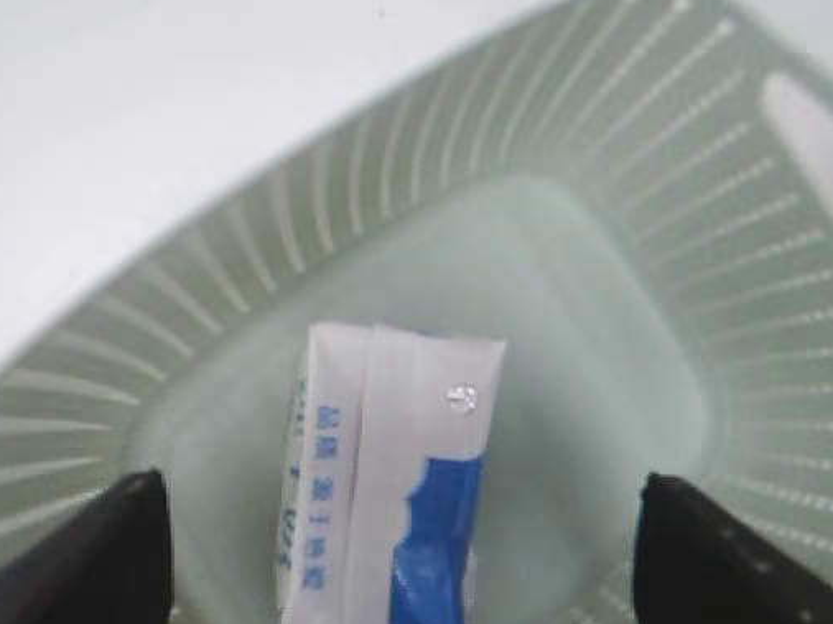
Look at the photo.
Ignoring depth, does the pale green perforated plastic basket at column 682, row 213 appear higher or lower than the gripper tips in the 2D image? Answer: higher
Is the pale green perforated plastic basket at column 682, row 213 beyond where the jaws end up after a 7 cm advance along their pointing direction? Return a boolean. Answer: true
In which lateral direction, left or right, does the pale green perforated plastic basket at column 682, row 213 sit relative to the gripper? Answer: right
